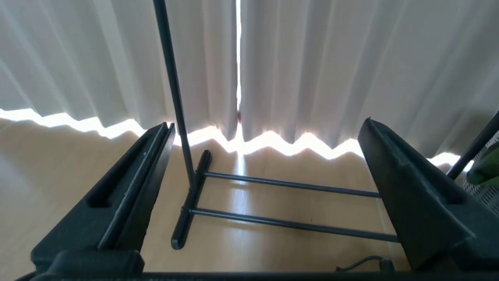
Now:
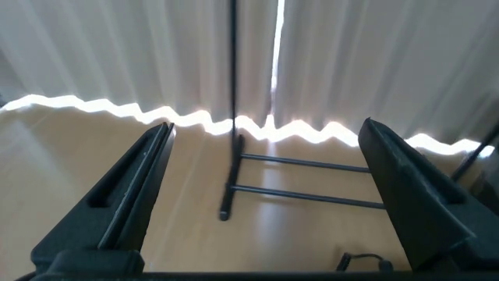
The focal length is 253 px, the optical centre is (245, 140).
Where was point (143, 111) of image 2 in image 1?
[104, 125]
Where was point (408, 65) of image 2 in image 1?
[380, 74]
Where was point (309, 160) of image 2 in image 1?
[279, 176]
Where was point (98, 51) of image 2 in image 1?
[49, 62]
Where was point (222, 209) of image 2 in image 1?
[175, 237]
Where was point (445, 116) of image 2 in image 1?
[423, 128]
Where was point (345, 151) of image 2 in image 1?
[320, 166]
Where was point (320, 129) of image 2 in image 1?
[292, 142]
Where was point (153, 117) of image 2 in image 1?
[118, 131]
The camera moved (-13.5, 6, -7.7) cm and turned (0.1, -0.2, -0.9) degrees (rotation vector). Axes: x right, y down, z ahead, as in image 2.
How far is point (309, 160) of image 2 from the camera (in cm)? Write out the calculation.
Same point in image 1: (279, 176)
Lens distortion: small
Corrected for the turn = (279, 176) rotated by (-0.1, 0.2, 0.9) degrees = (279, 177)
Parallax in x = 279 - 309 = -30 px
Pixels from centre = 279 - 245 = 34 px
Depth = (focal length * move right - pixels from centre * move ahead) / parallax = (253 * (-13.5) - 34 * (-7.7)) / (-30) = (-3415.5 - (-261.8)) / (-30) = -3153.7 / (-30) = 105.1 cm
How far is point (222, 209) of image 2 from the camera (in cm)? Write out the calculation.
Same point in image 1: (175, 237)
Lens distortion: small
Corrected for the turn = (175, 237) rotated by (-0.1, 0.2, 0.9) degrees = (174, 236)
Parallax in x = 174 - 222 = -48 px
Pixels from centre = 174 - 245 = -71 px
Depth = (focal length * move right - pixels from centre * move ahead) / parallax = (253 * (-13.5) - (-71) * (-7.7)) / (-48) = (-3415.5 - 546.7) / (-48) = -3962.2 / (-48) = 82.5 cm
